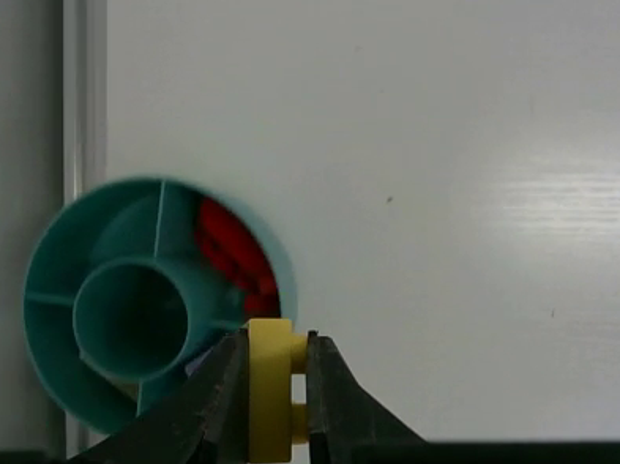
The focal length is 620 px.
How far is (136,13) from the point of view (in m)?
0.428

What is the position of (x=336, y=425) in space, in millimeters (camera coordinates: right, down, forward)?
(4, 28, 87)

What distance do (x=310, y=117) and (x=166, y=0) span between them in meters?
0.127

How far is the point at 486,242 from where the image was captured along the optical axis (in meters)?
0.400

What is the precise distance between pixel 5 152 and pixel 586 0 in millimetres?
426

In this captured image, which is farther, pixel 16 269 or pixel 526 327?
pixel 16 269

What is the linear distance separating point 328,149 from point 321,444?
1.122 ft

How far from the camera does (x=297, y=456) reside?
1.353ft

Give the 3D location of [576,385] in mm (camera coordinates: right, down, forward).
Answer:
(172, 99, 393)

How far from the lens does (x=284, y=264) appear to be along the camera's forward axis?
1.243 ft

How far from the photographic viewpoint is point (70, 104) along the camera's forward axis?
475 mm

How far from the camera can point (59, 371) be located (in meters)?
0.349

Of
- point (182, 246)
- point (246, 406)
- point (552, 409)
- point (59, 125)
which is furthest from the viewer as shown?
point (59, 125)

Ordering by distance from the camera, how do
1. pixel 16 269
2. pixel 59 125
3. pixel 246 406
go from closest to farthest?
pixel 246 406, pixel 16 269, pixel 59 125

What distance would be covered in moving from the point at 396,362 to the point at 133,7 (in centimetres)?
29.9

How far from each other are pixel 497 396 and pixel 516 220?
0.379 feet

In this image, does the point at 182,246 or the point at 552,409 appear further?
the point at 552,409

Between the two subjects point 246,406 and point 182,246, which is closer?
point 246,406

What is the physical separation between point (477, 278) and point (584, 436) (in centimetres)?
12.4

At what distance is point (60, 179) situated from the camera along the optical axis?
1.818 ft

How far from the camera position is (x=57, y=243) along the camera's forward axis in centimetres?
35.3

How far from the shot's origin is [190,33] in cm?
42.4

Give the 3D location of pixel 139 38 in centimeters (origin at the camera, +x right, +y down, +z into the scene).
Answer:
(-11.6, -13.1, 42.8)
